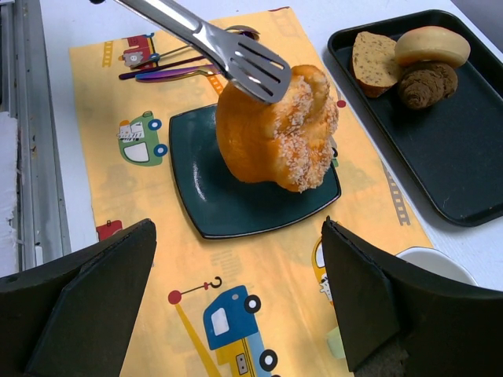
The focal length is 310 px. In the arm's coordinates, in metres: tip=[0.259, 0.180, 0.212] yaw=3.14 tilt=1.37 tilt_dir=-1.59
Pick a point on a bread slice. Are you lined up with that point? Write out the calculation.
Bread slice: at (376, 71)
Spot straight below the gripper: (233, 294)
Gap right in the image ≈ 0.196 m
Gap up in the image ≈ 0.307 m
Image right, in the arm's axes = (cos(yaw), sin(yaw)) = (cos(3.14), sin(3.14)) = (-1.000, 0.002)
Image up, in the arm's axes = (-sin(yaw), cos(yaw)) = (-0.002, -1.000)
Move = gap right · image right + gap up · image up = 0.196 · (-1.000, 0.002) + 0.307 · (-0.002, -1.000) = (-0.197, -0.307) m
New position = tip + move = (0.259, 0.180) + (-0.197, -0.307) = (0.062, -0.127) m
Length of the move = √((-0.197)² + (-0.307)²) = 0.365 m
Lined up (within 0.02 m)? 0.365 ≥ 0.02, so no
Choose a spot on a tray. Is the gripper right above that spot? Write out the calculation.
Tray: at (448, 143)
Spot straight below the gripper: (233, 294)
Gap right in the image ≈ 0.291 m
Gap up in the image ≈ 0.203 m
Image right, in the arm's axes = (cos(yaw), sin(yaw)) = (cos(3.14), sin(3.14)) = (-1.000, 0.002)
Image up, in the arm's axes = (-sin(yaw), cos(yaw)) = (-0.002, -1.000)
Move = gap right · image right + gap up · image up = 0.291 · (-1.000, 0.002) + 0.203 · (-0.002, -1.000) = (-0.291, -0.202) m
New position = tip + move = (0.259, 0.180) + (-0.291, -0.202) = (-0.032, -0.022) m
Length of the move = √((-0.291)² + (-0.202)²) = 0.354 m
Lined up (within 0.02 m)? 0.354 ≥ 0.02, so no
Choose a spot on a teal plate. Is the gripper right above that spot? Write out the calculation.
Teal plate: at (225, 207)
Spot straight below the gripper: (233, 294)
Gap right in the image ≈ -0.011 m
Gap up in the image ≈ 0.092 m
Image right, in the arm's axes = (cos(yaw), sin(yaw)) = (cos(3.14), sin(3.14)) = (-1.000, 0.002)
Image up, in the arm's axes = (-sin(yaw), cos(yaw)) = (-0.002, -1.000)
Move = gap right · image right + gap up · image up = -0.011 · (-1.000, 0.002) + 0.092 · (-0.002, -1.000) = (0.011, -0.092) m
New position = tip + move = (0.259, 0.180) + (0.011, -0.092) = (0.270, 0.088) m
Length of the move = √(0.011² + (-0.092)²) = 0.093 m
Lined up (within 0.02 m)? 0.093 ≥ 0.02, so no
